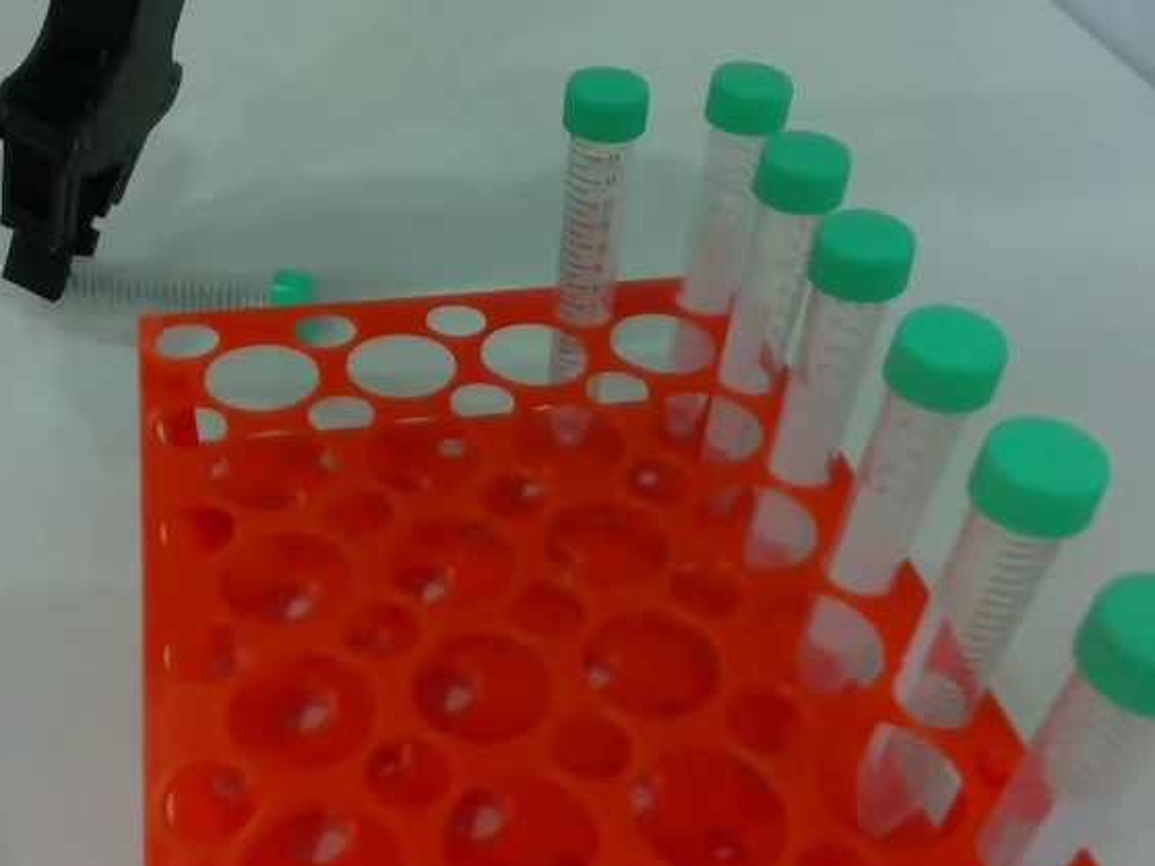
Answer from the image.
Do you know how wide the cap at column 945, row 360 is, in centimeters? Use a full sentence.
Width-wise, the cap at column 945, row 360 comes in at 2.0cm.
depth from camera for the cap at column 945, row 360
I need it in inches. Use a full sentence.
The cap at column 945, row 360 is at a depth of 9.1in.
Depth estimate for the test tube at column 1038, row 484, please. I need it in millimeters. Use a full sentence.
The z-distance from the camera to the test tube at column 1038, row 484 is 209mm.
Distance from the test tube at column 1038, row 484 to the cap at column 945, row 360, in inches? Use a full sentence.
The 3D distance between the cap at column 945, row 360 and the test tube at column 1038, row 484 comes to 1.3in.
